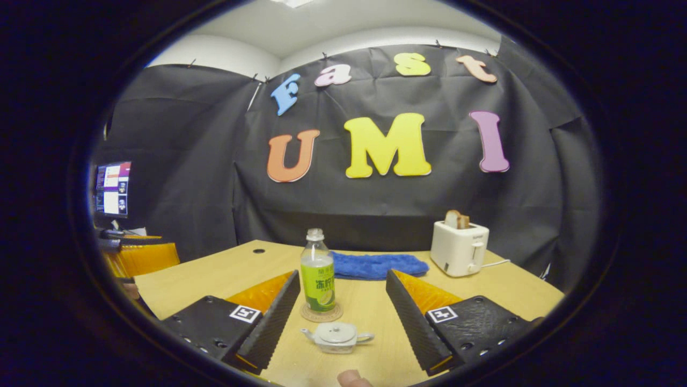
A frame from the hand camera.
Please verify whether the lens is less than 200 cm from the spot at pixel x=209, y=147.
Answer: Yes.
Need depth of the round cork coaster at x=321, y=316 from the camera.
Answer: Roughly 27.5 cm.
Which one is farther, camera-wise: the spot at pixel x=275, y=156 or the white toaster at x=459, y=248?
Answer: Probably the spot at pixel x=275, y=156.
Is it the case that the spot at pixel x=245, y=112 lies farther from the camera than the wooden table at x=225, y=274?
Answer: Yes.
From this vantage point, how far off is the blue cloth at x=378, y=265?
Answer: Looks like 52.3 cm.
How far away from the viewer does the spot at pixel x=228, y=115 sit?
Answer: Maybe 89.9 cm.
